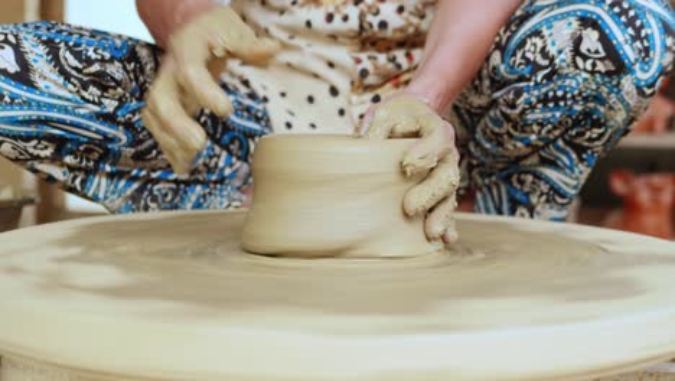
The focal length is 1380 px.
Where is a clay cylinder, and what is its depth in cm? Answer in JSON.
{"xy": [332, 199], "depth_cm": 138.5}
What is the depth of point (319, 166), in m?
1.39
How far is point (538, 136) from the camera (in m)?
1.95
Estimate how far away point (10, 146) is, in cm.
191.9
